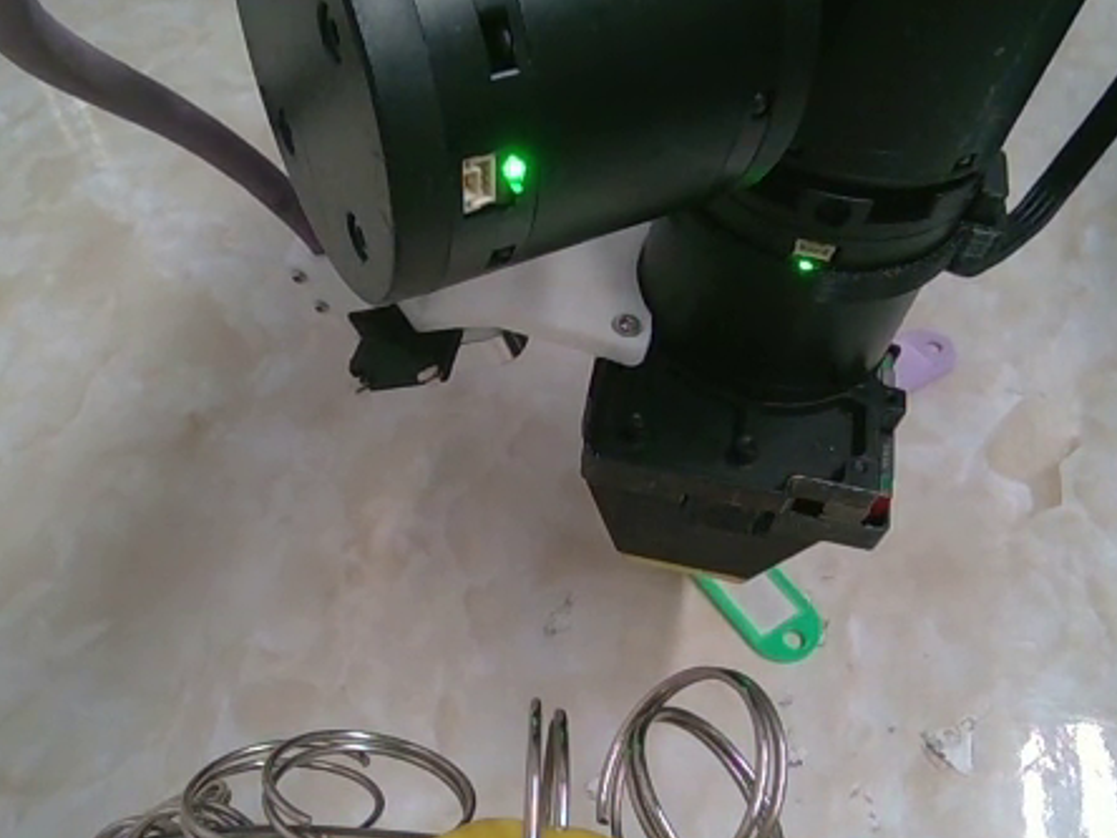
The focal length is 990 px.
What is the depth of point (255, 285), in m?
0.394
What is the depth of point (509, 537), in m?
0.319
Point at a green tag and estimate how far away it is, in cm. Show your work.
Pixel: (763, 617)
Opposite edges: (734, 631), (790, 581)
Span in the image = √((790 - 734)² + (631 - 581)²) = 75 px
Actual span ≈ 2.3 cm
Distance from the camera = focal length × actual span / span in the image = 990 × 2.3 / 75 = 30.4 cm
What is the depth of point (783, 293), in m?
0.177
